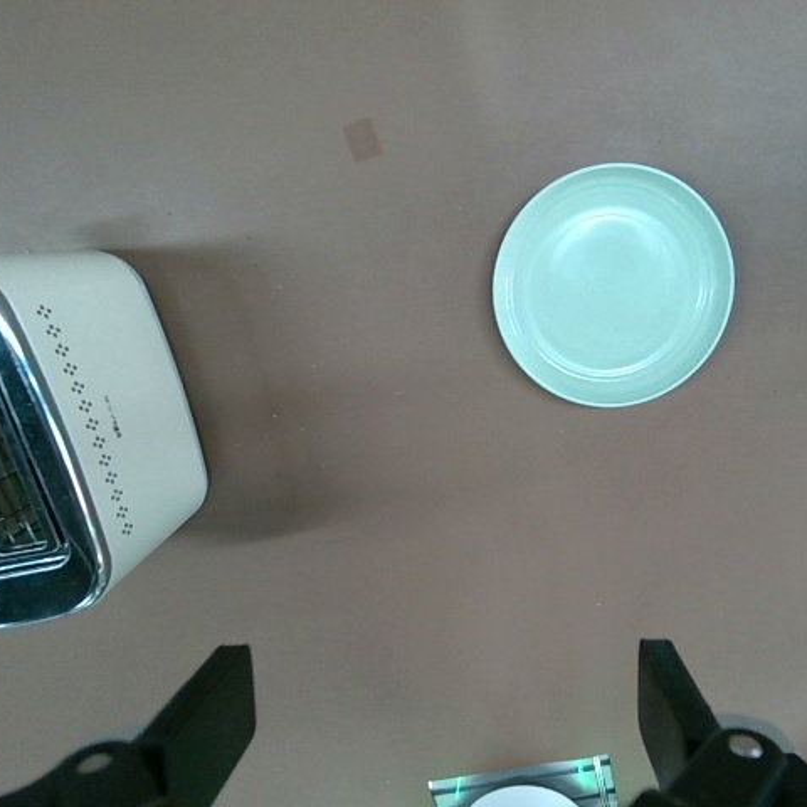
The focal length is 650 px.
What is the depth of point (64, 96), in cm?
52.4
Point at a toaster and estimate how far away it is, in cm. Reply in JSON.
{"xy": [76, 469], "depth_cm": 42.2}
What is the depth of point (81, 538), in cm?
43.0
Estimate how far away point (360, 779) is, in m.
0.696
